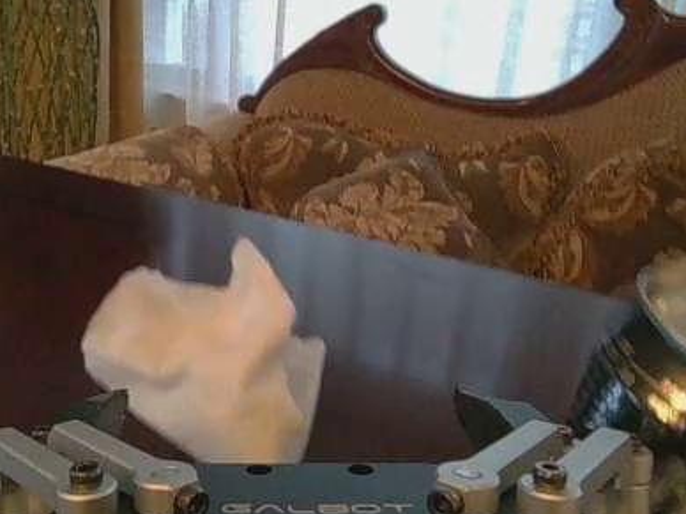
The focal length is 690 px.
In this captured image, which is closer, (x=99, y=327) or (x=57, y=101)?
(x=99, y=327)

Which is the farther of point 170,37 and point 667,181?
point 170,37

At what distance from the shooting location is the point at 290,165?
1491mm

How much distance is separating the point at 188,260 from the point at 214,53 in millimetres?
2224

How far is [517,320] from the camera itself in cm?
37.8

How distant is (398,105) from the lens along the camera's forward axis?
163.3 cm

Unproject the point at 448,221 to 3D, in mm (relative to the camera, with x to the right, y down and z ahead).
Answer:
(187, -64, 1275)

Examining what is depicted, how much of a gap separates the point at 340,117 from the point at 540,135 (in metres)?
0.46

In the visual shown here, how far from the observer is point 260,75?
240.6 centimetres

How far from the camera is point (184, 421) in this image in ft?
0.80

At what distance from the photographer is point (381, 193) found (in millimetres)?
1347

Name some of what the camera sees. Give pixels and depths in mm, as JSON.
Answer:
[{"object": "crumpled white tissue", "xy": [204, 361], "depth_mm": 245}]

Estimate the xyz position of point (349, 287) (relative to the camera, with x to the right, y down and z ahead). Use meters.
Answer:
(0.003, 0.017, 0.397)

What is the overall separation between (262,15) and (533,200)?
1.35 metres

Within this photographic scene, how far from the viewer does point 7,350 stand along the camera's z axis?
30.0cm

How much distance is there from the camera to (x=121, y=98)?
2.54 metres

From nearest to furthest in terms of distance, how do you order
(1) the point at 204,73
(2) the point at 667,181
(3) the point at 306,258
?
1. (3) the point at 306,258
2. (2) the point at 667,181
3. (1) the point at 204,73

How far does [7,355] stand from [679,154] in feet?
4.02
